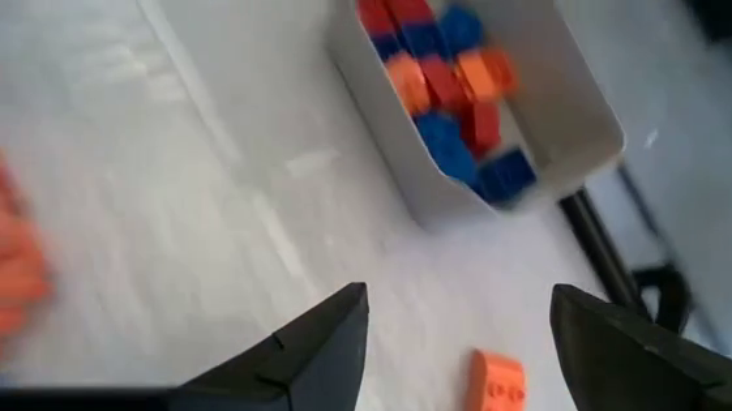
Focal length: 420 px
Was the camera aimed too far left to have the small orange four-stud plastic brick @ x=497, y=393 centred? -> yes
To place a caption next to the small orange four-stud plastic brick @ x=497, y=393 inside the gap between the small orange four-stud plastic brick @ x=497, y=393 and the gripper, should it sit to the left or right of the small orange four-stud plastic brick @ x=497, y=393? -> left
